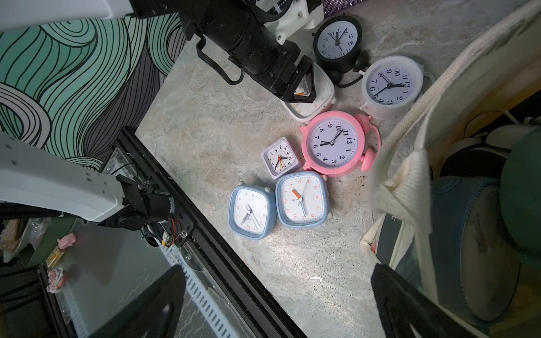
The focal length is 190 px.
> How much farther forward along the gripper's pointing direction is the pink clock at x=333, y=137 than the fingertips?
26.7 cm.
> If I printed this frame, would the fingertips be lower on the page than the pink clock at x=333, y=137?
Yes.
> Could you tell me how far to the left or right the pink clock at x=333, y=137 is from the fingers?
10.2 cm to the right.
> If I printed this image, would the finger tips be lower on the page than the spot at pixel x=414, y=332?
No.
